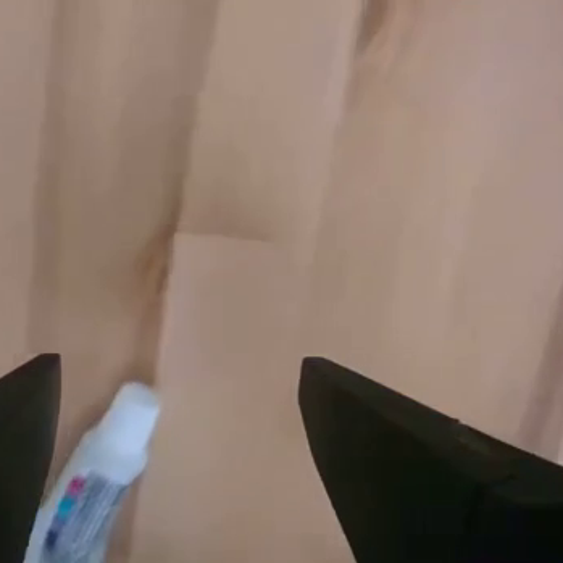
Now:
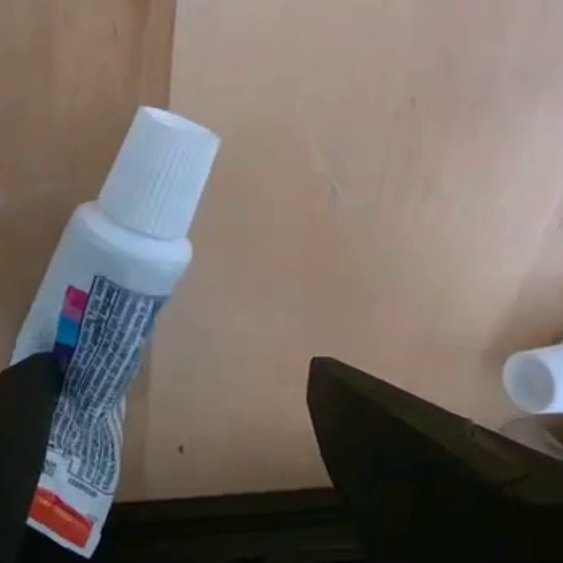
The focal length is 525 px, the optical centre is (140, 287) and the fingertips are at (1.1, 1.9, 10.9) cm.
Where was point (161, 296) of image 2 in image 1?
[125, 484]
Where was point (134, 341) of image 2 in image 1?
[106, 509]
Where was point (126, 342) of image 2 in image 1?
[101, 511]
